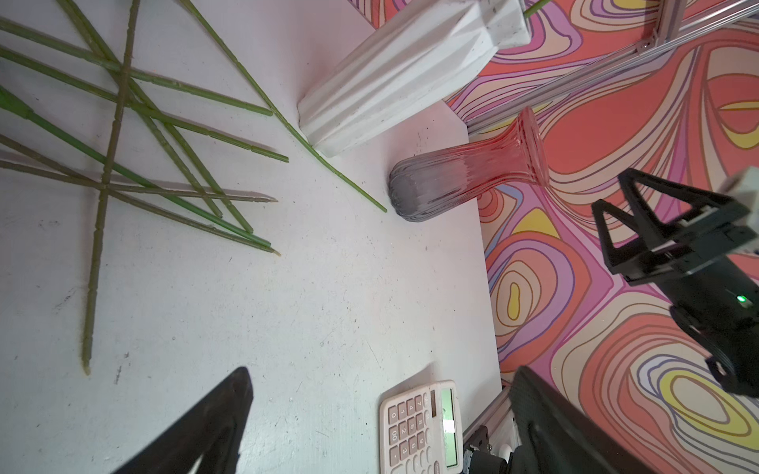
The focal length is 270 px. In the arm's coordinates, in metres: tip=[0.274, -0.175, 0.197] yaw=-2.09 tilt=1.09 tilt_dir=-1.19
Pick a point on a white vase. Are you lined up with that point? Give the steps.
White vase: pixel (423, 56)
Going straight down, the gripper lands at: (194, 352)
Error right in the picture ≈ 0.074 m
Error up in the picture ≈ 0.217 m
Picture right, in the arm's axes = (cos(yaw), sin(yaw)) = (cos(-2.09), sin(-2.09)) = (-0.496, -0.868)
Picture up, in the arm's axes = (-sin(yaw), cos(yaw)) = (0.868, -0.496)
Move = error right × picture right + error up × picture up = 0.074 × (-0.496, -0.868) + 0.217 × (0.868, -0.496) = (0.152, -0.172) m
Target = tip + move = (0.274, -0.175) + (0.152, -0.172) = (0.426, -0.347) m
Distance to move = √(0.152² + (-0.172)²) = 0.230 m
Lined up (within 0.02 m)? 0.230 ≥ 0.02, so no
